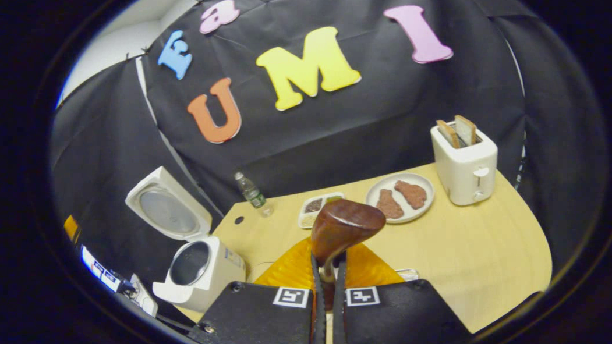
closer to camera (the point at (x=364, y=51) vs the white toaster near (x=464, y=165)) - the white toaster near (x=464, y=165)
